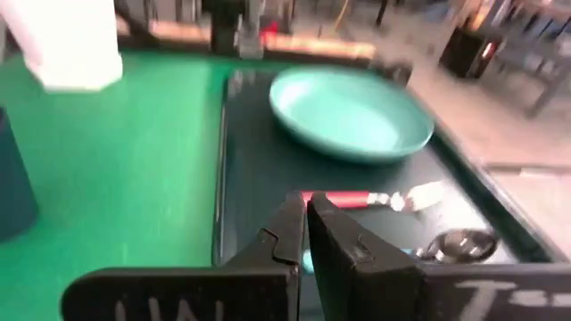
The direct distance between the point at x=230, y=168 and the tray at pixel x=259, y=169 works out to 0.04 metres.
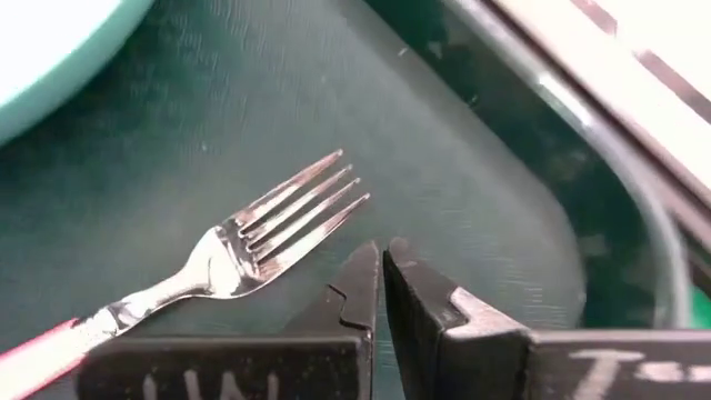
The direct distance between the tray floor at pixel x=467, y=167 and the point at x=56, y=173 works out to 0.15 metres.
